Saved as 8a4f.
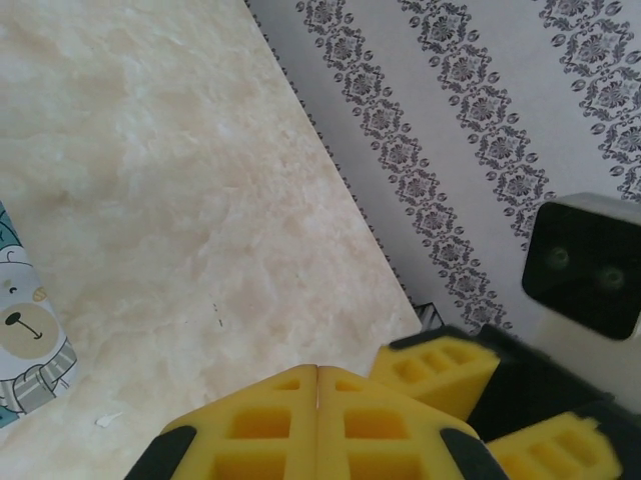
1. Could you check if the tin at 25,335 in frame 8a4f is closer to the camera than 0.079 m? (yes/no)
no
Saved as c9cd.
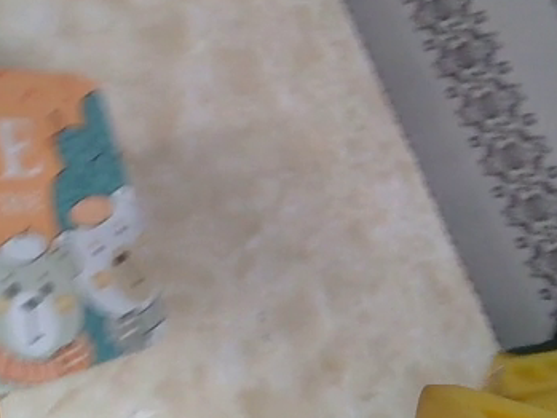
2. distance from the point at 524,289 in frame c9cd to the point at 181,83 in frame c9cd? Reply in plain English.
approx 0.469 m
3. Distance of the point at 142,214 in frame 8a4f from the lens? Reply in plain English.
Its depth is about 0.320 m.
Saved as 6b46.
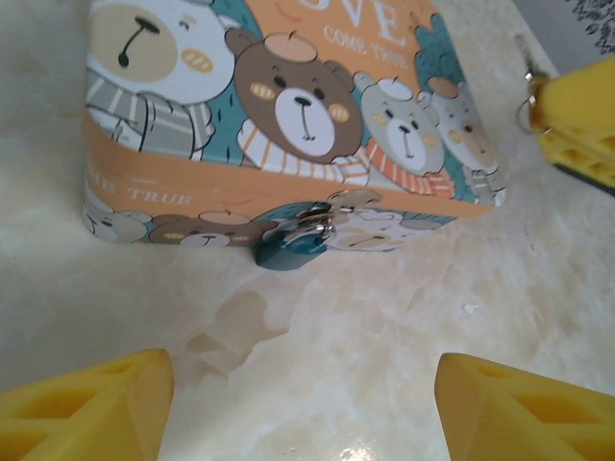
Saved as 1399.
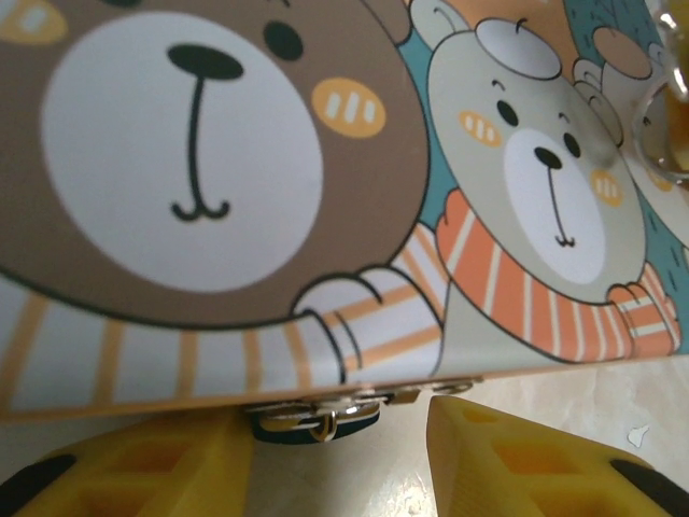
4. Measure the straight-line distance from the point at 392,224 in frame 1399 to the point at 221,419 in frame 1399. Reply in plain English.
My estimate is 0.048 m.
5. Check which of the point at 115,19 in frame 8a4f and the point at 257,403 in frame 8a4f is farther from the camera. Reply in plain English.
The point at 115,19 in frame 8a4f is further.
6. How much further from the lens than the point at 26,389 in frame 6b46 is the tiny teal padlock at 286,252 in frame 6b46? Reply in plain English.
I'd say 0.091 m.
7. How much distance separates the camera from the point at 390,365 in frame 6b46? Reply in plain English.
It's 0.198 m away.
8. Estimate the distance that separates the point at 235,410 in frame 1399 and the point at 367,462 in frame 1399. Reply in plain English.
Roughly 0.046 m in a straight line.
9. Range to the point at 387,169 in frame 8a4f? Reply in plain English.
The camera is 0.630 m from the point at 387,169 in frame 8a4f.
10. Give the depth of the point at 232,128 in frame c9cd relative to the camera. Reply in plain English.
Looks like 0.475 m.
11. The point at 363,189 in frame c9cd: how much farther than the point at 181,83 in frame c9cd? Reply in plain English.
0.141 m more distance.
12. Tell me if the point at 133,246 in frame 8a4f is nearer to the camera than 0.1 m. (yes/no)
no
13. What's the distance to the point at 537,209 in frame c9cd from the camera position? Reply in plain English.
It's roughly 0.698 m from the lens.
